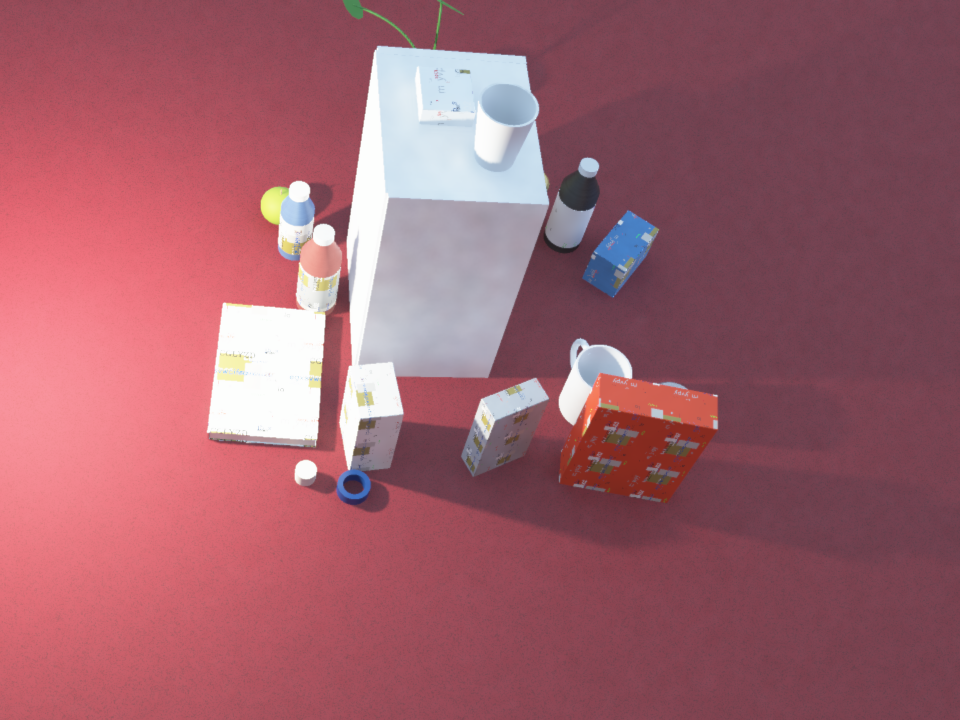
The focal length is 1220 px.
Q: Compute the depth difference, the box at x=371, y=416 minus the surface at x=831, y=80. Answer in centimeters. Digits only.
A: -79
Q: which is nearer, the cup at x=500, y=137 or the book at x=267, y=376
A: cup
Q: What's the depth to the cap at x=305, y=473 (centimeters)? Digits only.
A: 173
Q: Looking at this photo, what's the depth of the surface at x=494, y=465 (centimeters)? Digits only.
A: 181
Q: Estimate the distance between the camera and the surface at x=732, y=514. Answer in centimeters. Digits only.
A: 185
